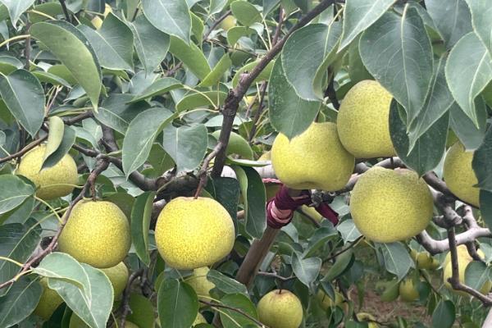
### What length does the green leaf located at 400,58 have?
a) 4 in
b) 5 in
a

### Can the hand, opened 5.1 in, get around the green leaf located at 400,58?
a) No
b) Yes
b

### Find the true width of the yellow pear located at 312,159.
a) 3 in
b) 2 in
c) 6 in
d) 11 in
a

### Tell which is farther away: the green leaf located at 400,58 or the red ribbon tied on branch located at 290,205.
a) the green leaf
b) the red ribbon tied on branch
b

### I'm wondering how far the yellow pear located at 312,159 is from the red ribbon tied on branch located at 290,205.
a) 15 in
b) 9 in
b

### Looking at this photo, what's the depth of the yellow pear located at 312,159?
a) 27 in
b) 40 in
b

